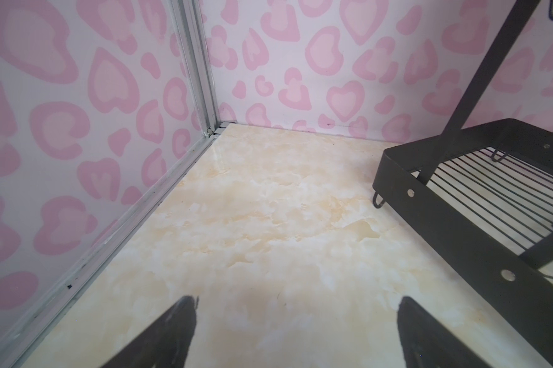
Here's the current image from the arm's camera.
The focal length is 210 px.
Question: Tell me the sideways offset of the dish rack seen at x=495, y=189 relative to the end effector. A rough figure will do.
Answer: right 29 centimeters

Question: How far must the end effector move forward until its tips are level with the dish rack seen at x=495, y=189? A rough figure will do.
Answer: 21 centimeters

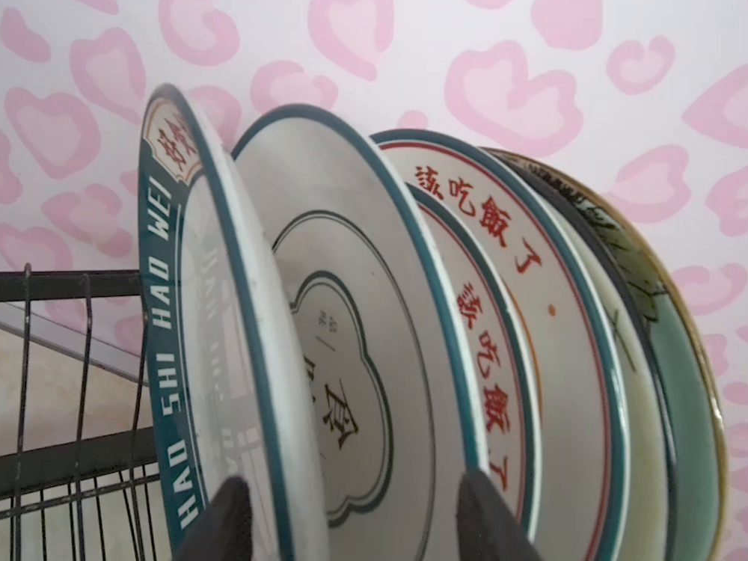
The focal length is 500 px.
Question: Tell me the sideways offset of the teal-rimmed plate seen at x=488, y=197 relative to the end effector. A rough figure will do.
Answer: right 5 centimeters

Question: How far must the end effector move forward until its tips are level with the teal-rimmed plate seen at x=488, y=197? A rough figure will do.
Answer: 10 centimeters

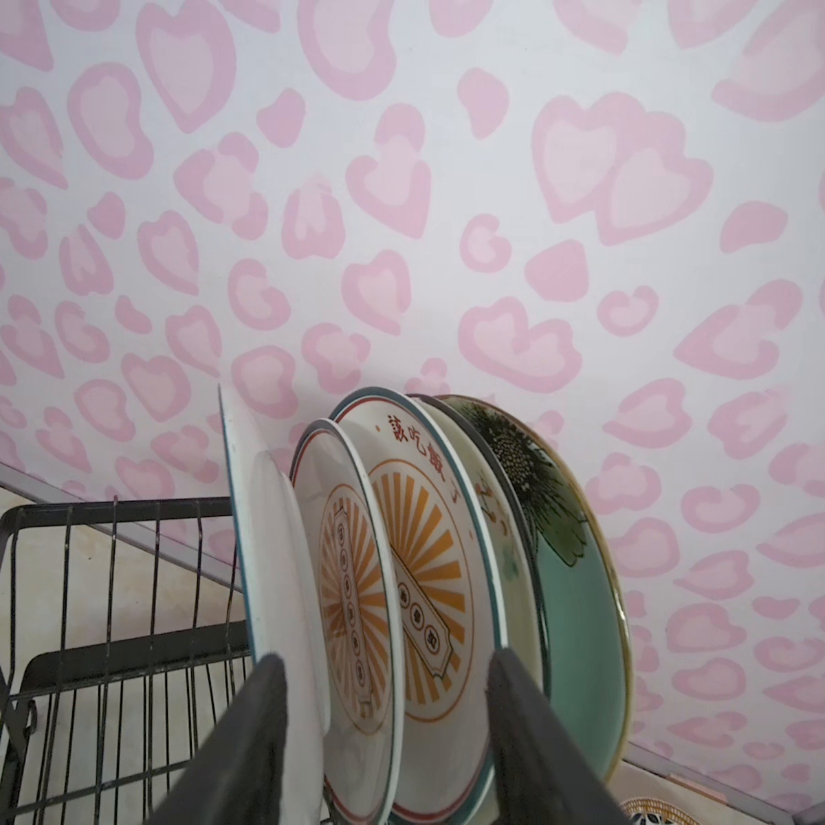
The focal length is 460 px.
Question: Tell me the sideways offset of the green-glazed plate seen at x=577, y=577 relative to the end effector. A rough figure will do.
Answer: right 8 centimeters

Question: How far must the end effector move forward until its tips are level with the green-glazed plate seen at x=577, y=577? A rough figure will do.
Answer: 7 centimeters

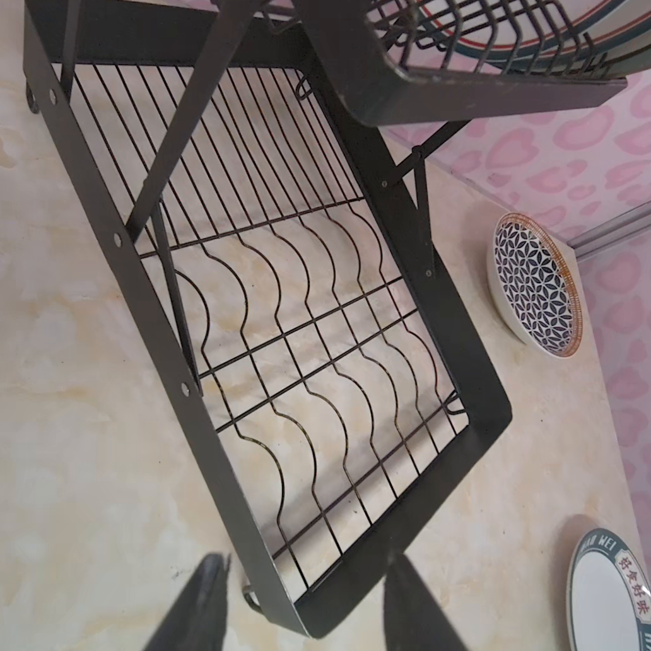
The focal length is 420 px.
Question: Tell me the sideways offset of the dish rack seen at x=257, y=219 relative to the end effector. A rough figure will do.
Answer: left 4 centimeters

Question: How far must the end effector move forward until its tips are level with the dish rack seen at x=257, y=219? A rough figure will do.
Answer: 32 centimeters

